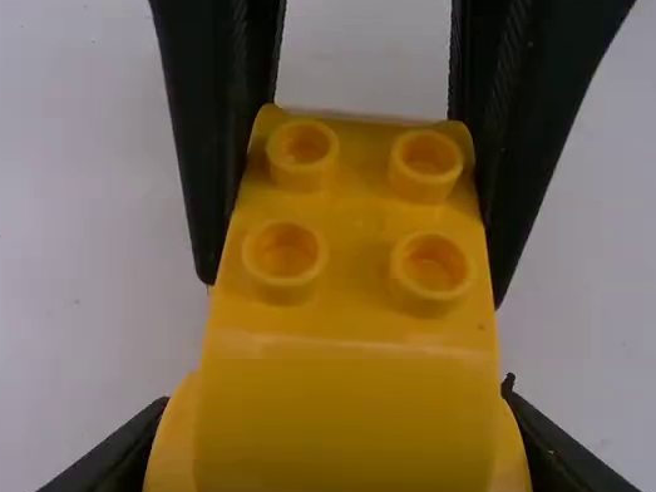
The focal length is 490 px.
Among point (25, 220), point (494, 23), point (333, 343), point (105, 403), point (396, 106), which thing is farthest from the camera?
point (396, 106)

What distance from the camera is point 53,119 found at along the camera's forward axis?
159mm

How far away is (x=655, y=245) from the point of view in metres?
0.133

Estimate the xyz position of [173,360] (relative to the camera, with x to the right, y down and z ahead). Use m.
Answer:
(-0.036, 0.026, 0.113)

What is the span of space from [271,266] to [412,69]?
0.455 feet

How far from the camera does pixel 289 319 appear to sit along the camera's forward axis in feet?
0.186

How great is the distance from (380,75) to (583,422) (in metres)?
0.126

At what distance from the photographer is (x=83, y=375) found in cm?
11.1

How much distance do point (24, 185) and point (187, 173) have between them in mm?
106

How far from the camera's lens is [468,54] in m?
0.087

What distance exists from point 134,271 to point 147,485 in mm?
74

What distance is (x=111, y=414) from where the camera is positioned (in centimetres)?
10.6

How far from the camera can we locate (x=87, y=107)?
16.3cm

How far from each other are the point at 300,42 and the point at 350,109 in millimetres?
43

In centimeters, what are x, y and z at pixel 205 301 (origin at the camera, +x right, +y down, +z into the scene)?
(-3.0, 1.4, 12.2)

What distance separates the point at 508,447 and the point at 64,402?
92 millimetres

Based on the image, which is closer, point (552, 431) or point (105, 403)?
point (552, 431)

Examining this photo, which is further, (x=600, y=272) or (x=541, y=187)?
(x=600, y=272)

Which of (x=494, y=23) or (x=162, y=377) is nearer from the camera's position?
(x=494, y=23)

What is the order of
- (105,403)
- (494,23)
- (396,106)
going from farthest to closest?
(396,106)
(105,403)
(494,23)

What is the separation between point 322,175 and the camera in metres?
0.065

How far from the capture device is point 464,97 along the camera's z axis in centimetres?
8.7

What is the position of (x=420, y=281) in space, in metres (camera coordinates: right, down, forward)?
(0.011, 0.004, 0.059)
